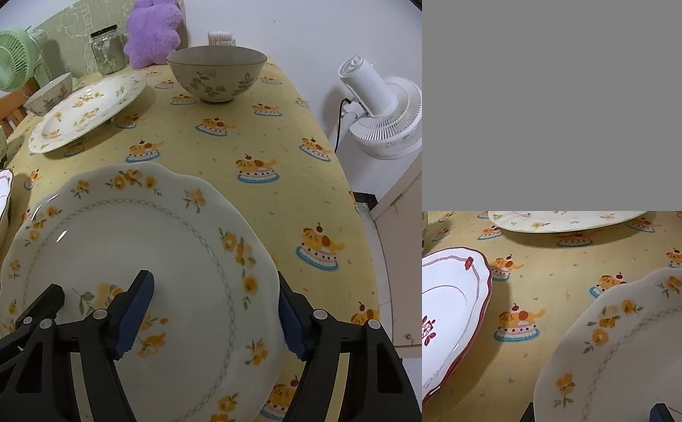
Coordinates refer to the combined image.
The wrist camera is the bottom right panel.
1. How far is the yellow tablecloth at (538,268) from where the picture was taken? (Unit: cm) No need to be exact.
21
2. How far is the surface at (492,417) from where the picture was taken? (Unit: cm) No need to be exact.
13
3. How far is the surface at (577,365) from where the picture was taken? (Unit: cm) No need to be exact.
11
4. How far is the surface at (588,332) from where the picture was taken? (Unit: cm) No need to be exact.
12
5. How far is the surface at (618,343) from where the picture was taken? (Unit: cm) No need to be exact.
12
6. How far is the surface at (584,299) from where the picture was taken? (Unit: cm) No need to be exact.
18
